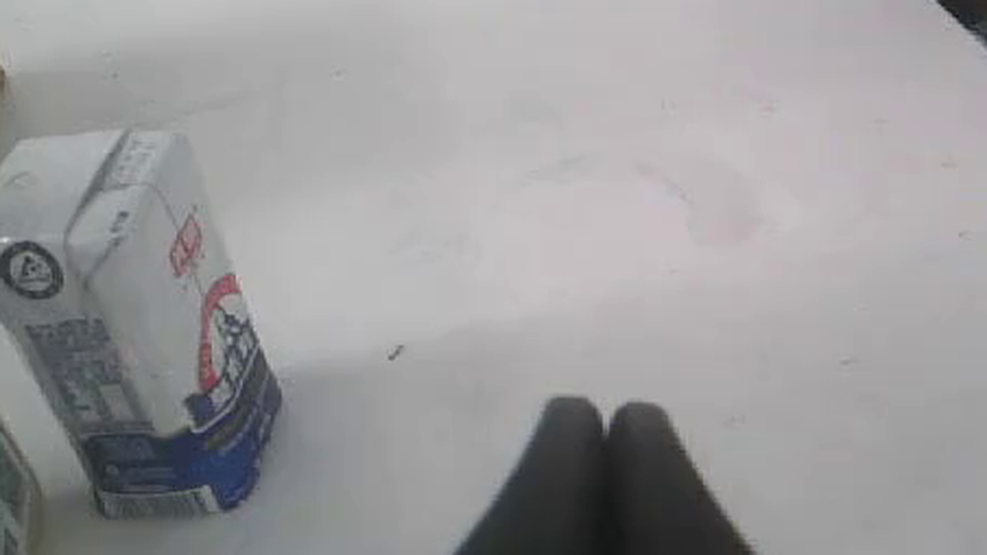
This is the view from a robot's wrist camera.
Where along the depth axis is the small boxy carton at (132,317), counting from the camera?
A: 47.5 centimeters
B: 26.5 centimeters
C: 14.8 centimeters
B
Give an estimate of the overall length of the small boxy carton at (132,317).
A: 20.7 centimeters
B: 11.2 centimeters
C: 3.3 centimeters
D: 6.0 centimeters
B
